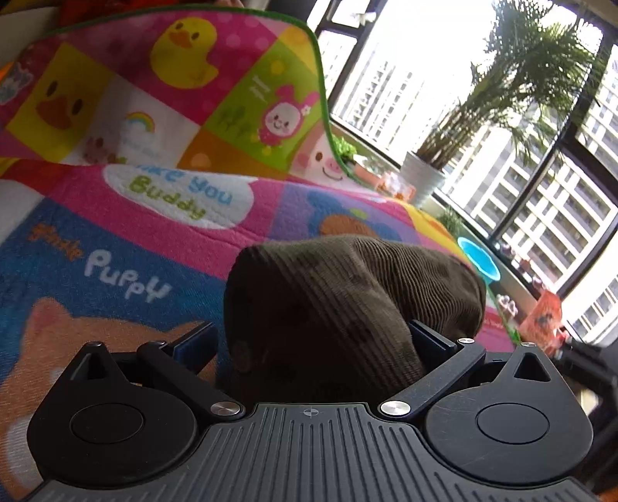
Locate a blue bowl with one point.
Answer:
[479,263]

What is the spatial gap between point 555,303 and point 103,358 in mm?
1963

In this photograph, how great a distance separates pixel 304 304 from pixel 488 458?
7.8 centimetres

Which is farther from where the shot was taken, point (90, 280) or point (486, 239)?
point (486, 239)

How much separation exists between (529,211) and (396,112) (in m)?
1.342

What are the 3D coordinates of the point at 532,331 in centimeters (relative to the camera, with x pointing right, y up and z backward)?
(135.2, -46.0, -132.8)

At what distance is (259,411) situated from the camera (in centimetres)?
6.1

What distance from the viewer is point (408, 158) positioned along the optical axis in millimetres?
1684

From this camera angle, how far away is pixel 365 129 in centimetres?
242.2

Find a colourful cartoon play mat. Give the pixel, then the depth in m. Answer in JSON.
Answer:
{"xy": [115, 247], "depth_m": 0.168}

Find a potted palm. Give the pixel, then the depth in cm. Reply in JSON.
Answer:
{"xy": [425, 178], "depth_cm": 163.0}

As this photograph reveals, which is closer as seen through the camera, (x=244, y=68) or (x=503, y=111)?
(x=244, y=68)

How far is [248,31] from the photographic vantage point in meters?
0.343

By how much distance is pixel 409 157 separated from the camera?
5.485 feet

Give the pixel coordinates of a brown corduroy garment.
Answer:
[347,305]

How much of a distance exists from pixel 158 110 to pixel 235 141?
14.8 cm

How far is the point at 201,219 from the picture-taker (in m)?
0.225

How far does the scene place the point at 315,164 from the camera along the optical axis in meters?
0.569

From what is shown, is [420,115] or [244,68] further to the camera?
[420,115]

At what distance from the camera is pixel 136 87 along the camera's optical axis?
0.327 m

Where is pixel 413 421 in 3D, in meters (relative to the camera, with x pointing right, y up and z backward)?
(0.026, -0.042, -0.060)
